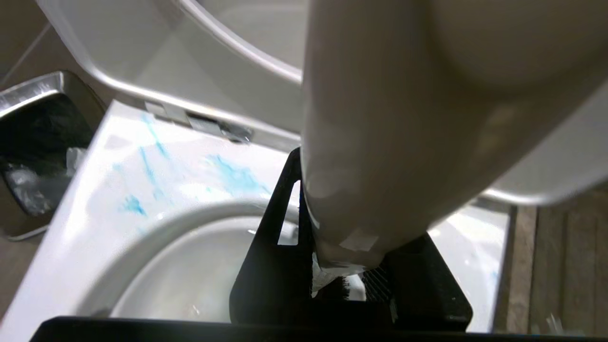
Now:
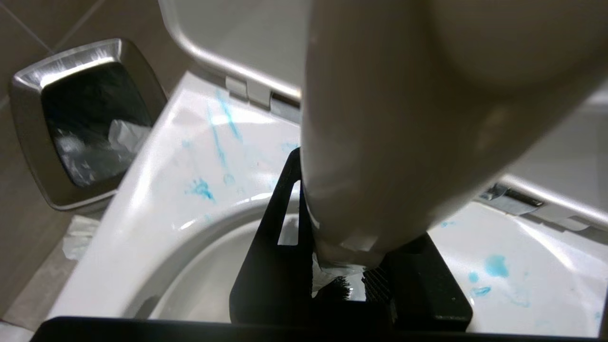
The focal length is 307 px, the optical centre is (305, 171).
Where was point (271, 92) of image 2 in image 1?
[186, 112]
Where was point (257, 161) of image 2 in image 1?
[183, 174]
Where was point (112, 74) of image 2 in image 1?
[60, 104]
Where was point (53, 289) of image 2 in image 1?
hidden
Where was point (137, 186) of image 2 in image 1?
[73, 209]
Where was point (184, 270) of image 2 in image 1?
[131, 281]
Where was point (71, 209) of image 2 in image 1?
[26, 238]
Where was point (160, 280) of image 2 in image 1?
[104, 292]
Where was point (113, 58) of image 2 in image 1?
[56, 90]
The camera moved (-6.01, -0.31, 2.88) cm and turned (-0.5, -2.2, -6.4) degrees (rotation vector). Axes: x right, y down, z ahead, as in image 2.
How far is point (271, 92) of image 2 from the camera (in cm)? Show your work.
Same point in image 1: (186, 112)
Lens distortion: small
Without the rotation = (186, 112) rotated by (0.5, 2.2, 6.4) degrees = (206, 98)
Disparity in x = 206 - 271 = -65 px
Pixels from centre = 206 - 305 = -99 px
Depth = (focal length × move right - pixels from centre × move ahead) / disparity = (307 × (-6.01) - (-99) × 2.88) / (-65) = (-1845.07 - (-285.12)) / (-65) = -1559.95 / (-65) = 24.0 cm
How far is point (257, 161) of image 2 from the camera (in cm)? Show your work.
Same point in image 1: (183, 174)
Lens distortion: small
Without the rotation = (183, 174) rotated by (0.5, 2.2, 6.4) degrees = (197, 159)
Disparity in x = 197 - 257 = -60 px
Pixels from centre = 197 - 305 = -108 px
Depth = (focal length × move right - pixels from centre × move ahead) / disparity = (307 × (-6.01) - (-108) × 2.88) / (-60) = (-1845.07 - (-311.04)) / (-60) = -1534.03 / (-60) = 25.6 cm
